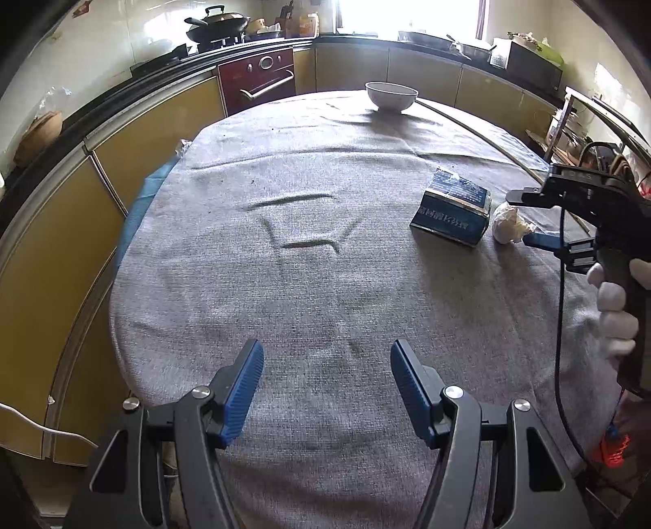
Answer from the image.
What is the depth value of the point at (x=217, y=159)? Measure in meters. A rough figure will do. approx. 0.33m
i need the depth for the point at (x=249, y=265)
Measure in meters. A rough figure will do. approx. 0.22m
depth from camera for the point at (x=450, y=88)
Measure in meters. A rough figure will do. approx. 0.99m
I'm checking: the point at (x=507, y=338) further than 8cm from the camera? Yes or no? yes
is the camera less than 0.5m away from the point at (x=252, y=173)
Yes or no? yes
